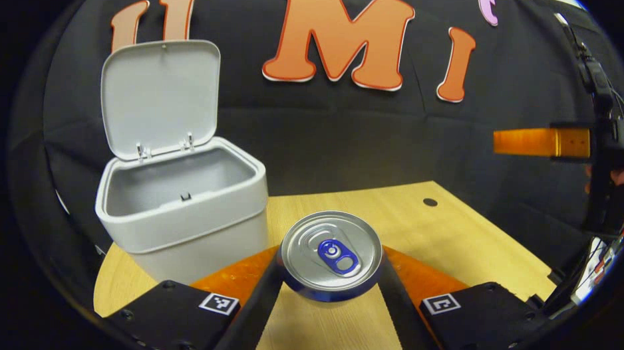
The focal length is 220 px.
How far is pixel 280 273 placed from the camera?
0.398ft

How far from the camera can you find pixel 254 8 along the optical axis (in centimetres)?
31.6

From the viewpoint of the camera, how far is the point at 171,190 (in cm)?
35.6

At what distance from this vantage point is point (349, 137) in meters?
0.605

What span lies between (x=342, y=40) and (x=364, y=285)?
524 mm

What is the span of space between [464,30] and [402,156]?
1.870ft

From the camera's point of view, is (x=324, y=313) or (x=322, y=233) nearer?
(x=322, y=233)

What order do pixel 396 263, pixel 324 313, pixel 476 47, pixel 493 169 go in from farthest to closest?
pixel 493 169
pixel 476 47
pixel 324 313
pixel 396 263

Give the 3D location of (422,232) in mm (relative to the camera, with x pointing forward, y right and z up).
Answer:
(537, 315, -193)

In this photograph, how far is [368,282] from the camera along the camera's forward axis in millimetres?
110

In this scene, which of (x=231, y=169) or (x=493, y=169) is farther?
(x=493, y=169)

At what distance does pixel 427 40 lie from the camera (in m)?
0.425

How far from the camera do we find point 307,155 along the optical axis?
615 millimetres

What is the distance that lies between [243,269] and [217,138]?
1.090 feet

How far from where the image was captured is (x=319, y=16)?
13.94 inches

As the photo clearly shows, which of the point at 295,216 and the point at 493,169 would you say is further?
the point at 493,169

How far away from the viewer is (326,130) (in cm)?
57.3

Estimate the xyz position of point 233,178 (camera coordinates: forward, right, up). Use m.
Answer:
(0.384, -0.149, -0.010)

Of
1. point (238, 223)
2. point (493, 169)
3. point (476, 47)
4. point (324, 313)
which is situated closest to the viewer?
point (238, 223)

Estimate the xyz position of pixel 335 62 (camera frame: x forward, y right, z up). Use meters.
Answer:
(0.440, 0.052, 0.302)

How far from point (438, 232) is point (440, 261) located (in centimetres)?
13.0

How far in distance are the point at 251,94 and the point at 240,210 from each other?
13.85 inches

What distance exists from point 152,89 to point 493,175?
1.239 metres
